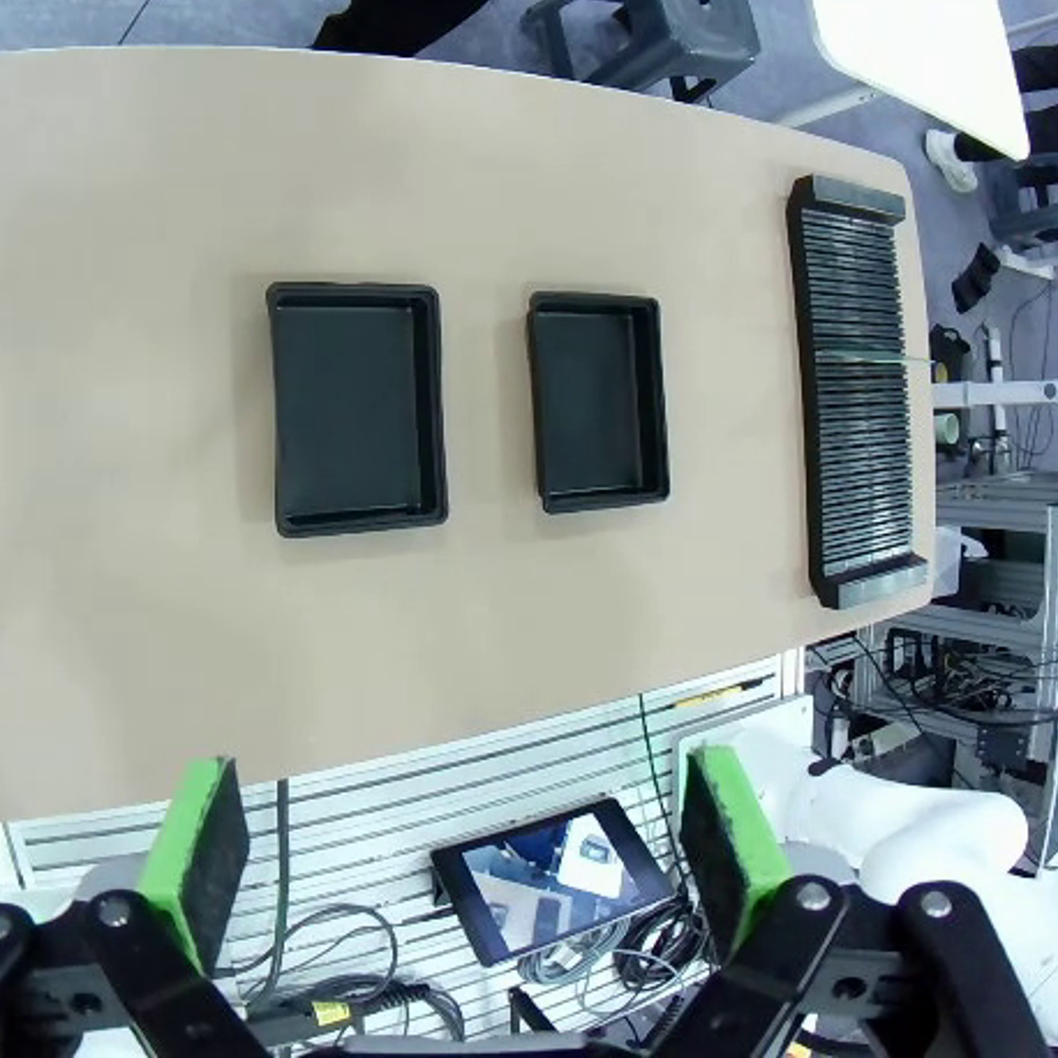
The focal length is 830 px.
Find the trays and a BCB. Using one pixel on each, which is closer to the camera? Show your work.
Trays: at (354, 405), depth ~ 65.2 cm
BCB: at (867, 363), depth ~ 88.5 cm
Comparison: 65.2 < 88.5
Closer to the camera: trays
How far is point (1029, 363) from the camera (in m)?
2.731
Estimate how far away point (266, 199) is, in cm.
60.9
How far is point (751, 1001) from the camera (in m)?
0.084
